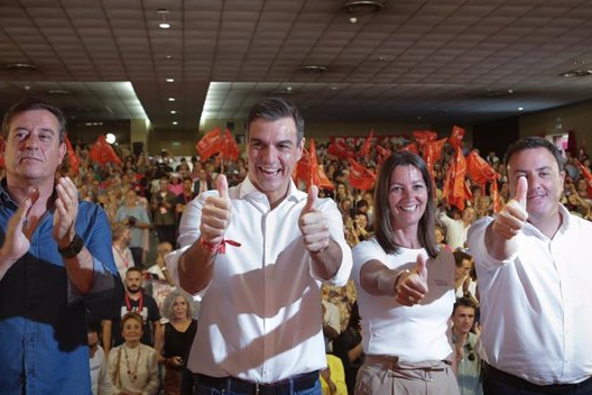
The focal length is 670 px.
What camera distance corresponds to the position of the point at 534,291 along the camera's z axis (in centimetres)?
235

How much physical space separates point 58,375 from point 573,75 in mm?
16859

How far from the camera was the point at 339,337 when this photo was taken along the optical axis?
15.9 feet

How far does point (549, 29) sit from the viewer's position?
38.0 feet

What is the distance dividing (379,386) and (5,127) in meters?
1.38

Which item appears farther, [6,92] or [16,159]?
[6,92]

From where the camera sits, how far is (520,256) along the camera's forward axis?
2.36m

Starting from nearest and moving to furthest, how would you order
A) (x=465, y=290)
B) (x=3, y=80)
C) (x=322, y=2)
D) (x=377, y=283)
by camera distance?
(x=377, y=283) < (x=465, y=290) < (x=322, y=2) < (x=3, y=80)

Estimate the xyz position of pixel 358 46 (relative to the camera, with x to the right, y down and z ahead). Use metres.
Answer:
(1.17, -2.85, 12.72)

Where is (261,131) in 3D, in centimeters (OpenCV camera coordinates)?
(-9, -18, 182)

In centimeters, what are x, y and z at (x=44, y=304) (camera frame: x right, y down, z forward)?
(-66, 28, 173)

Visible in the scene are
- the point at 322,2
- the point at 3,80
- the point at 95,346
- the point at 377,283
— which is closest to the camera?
the point at 377,283

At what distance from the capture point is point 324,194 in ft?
36.9

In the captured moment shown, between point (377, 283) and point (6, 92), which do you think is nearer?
point (377, 283)

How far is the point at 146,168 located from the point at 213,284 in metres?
15.5

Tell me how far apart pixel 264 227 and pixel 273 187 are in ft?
0.37

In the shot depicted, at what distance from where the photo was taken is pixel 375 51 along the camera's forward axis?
520 inches

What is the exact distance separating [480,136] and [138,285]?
25.9 metres

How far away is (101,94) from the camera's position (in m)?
19.2

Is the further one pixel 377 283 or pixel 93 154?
pixel 93 154

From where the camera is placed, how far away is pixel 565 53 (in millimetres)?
13707

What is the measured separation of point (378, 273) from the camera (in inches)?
84.6

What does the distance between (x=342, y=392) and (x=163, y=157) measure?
15.5 meters
